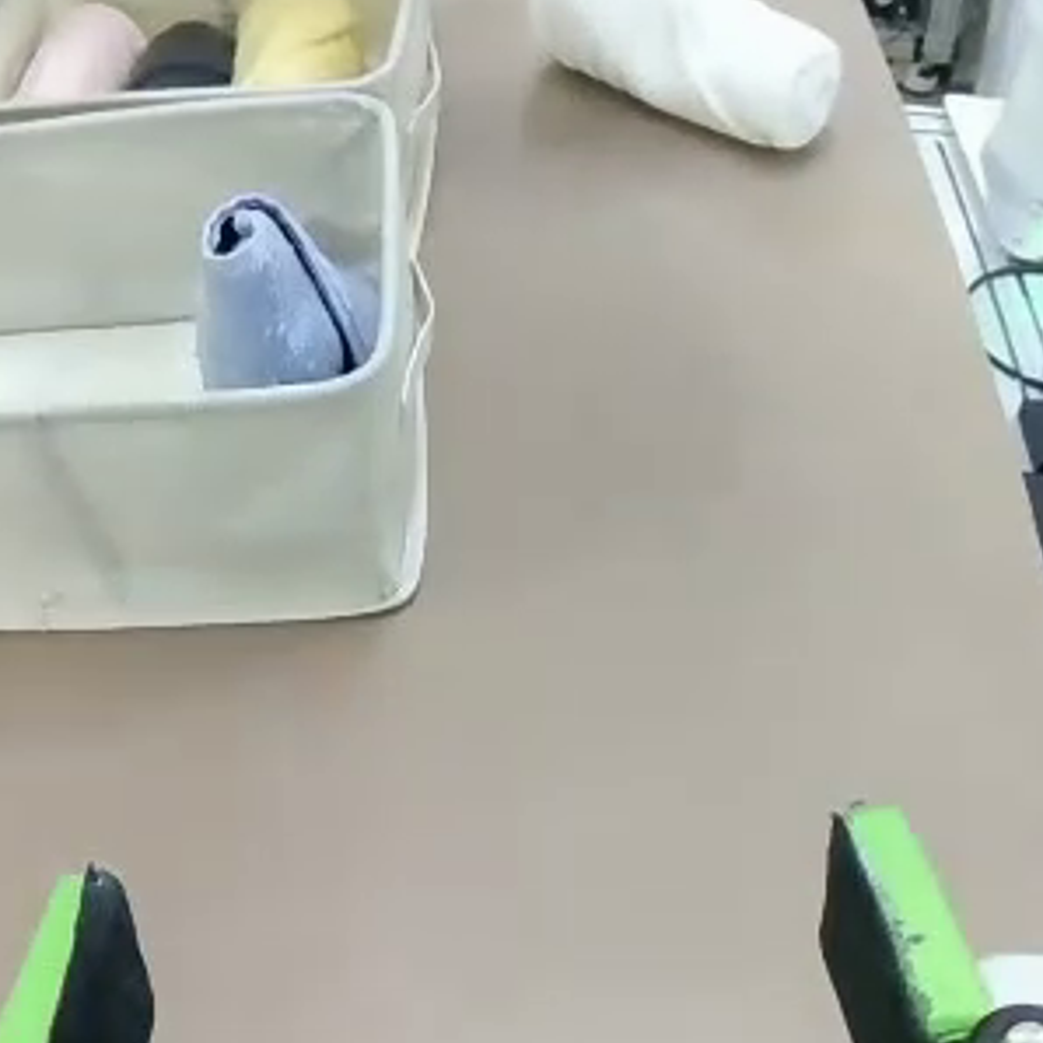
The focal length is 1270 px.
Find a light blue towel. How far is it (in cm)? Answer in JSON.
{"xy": [292, 320], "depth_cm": 49.1}
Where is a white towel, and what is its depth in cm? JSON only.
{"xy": [712, 57], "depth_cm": 75.0}
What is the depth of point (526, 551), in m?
0.594
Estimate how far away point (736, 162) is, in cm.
78.0
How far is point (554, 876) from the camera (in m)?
0.488
